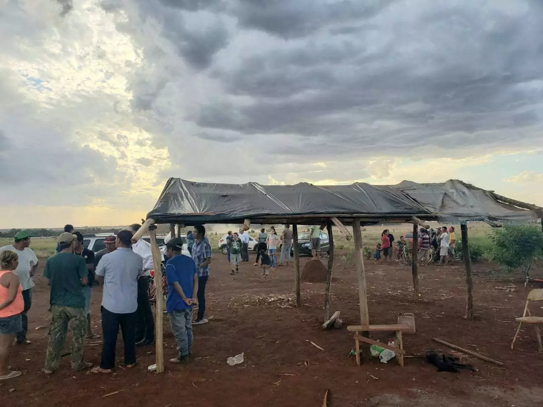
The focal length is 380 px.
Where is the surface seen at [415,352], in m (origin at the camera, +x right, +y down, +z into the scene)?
(2.44, 2.53, 6.45)

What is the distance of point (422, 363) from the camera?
594 cm

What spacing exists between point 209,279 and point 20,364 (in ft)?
31.4

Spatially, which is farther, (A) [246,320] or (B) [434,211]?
(A) [246,320]

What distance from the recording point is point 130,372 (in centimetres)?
557

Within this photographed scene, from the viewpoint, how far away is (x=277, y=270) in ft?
58.3

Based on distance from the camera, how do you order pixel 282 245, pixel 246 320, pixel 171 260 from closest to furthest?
pixel 171 260, pixel 246 320, pixel 282 245

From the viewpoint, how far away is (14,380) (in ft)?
17.5

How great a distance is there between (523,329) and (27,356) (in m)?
9.34

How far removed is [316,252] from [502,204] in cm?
1325

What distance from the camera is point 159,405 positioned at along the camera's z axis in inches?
182

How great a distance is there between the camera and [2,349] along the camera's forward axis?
17.4ft

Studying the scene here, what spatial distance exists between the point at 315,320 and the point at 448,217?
358cm

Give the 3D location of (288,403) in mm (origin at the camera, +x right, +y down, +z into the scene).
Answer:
(211, 2451, 4656)

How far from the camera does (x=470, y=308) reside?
8.50 metres

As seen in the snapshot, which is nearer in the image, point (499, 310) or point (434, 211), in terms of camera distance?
point (434, 211)

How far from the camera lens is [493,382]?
5.26 m

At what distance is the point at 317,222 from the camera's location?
8.62m

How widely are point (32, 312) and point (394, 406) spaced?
31.2ft

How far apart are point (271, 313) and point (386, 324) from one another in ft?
8.82

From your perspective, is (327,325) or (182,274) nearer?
(182,274)

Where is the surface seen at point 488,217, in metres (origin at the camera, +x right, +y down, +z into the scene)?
(4.11, 0.27, 7.21)

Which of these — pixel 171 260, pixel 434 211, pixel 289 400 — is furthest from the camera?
pixel 434 211
